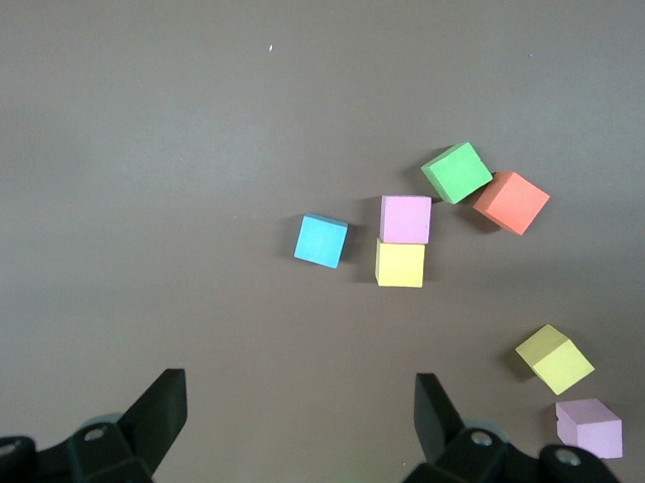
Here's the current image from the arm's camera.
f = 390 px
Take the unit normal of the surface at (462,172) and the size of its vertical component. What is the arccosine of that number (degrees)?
0

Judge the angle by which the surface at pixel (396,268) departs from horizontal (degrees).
1

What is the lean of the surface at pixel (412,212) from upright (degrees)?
90

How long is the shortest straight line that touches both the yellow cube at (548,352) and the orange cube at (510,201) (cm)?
16

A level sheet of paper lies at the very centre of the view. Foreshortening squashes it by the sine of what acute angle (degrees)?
80

